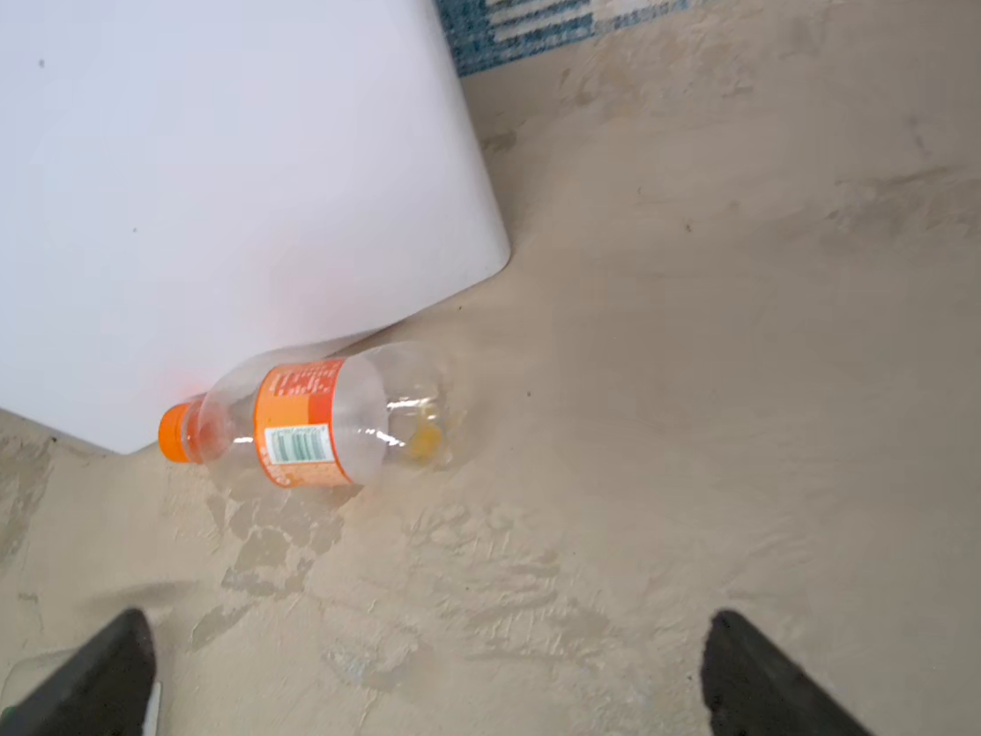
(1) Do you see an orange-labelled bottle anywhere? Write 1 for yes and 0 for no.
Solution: 1
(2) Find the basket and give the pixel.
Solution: No basket in view, so I can't say.
